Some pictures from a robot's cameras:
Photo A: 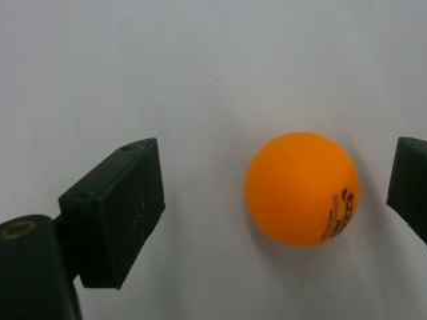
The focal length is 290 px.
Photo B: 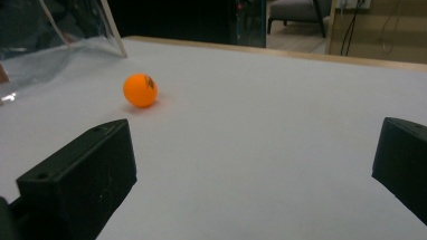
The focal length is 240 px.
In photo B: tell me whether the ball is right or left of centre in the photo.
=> Left.
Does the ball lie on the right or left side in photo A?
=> Right.
